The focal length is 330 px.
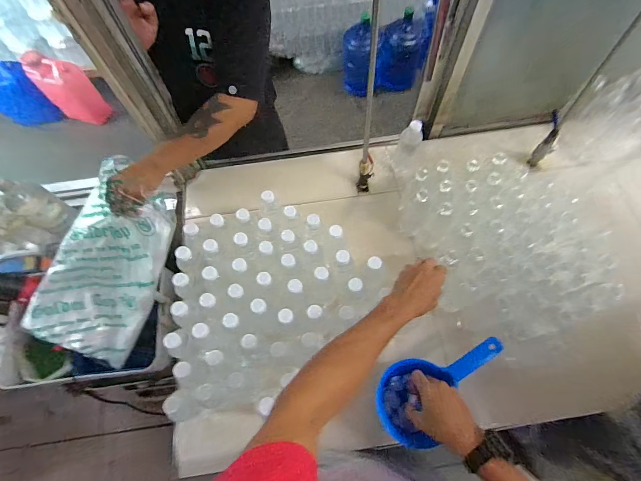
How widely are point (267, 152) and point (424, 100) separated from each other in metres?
0.49

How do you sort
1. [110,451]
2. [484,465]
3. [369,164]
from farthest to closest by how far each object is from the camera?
[110,451] → [369,164] → [484,465]

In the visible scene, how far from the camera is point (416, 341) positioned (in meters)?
0.78

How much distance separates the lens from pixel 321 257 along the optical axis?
0.75m

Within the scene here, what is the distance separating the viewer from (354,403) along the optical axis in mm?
713

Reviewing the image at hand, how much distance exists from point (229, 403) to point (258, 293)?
0.785ft

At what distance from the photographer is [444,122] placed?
970 millimetres

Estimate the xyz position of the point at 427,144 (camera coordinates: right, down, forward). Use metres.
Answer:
(0.340, -0.303, 1.054)

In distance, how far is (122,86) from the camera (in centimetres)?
68.5

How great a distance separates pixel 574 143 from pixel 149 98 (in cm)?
114.2

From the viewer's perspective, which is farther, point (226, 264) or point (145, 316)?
point (145, 316)

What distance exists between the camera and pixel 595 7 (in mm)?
750

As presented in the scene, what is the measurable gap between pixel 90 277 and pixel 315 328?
24.54 inches

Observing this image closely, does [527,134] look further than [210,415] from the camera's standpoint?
Yes

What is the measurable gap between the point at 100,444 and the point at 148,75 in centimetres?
158.4

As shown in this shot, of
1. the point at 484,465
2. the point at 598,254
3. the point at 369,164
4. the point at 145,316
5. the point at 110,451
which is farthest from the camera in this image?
the point at 110,451

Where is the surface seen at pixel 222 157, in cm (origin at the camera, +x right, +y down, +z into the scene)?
(-29.7, -25.0, 100.6)

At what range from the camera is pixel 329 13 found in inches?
82.84

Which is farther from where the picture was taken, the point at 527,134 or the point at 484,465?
the point at 527,134

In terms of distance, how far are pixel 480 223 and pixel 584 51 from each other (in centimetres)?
52.8

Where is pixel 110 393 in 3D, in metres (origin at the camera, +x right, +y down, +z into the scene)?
(-0.819, 0.594, 1.296)

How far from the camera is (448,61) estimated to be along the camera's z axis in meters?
0.83

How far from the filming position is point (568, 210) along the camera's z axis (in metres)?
0.73
